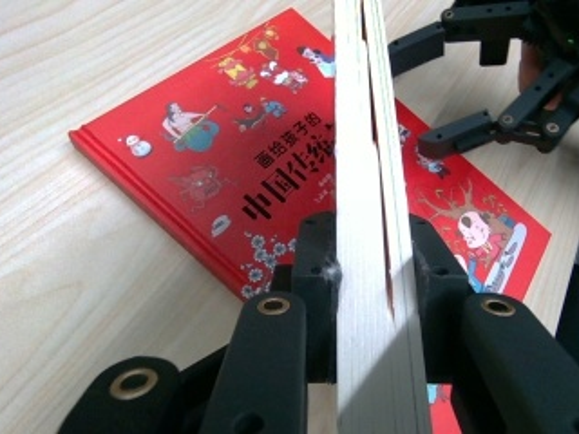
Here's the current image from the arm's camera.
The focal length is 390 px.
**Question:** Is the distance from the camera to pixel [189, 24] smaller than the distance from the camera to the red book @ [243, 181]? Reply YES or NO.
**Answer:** NO.

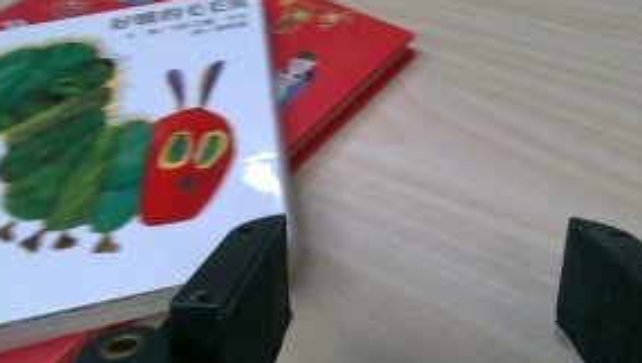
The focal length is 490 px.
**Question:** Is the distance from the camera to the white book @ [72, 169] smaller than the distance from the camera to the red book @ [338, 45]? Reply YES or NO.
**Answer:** YES.

